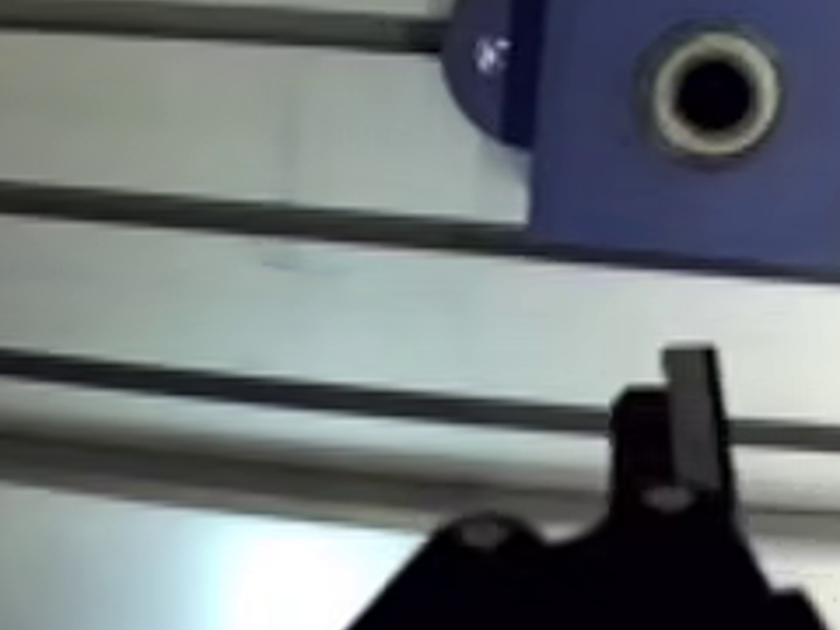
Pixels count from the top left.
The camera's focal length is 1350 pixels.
<question>If you need the longer item, which of the housing or the bearing should you not choose?</question>
<answer>the bearing</answer>
<question>In a smallest-to-largest lineup, would putting the bearing before the housing be a mistake?</question>
<answer>no</answer>
<question>Does the right half of the photo contain more or less of the housing than the left half?</question>
<answer>more</answer>
<question>Turn this picture through a half turn: is the bearing then on the left or right of it?</question>
<answer>left</answer>
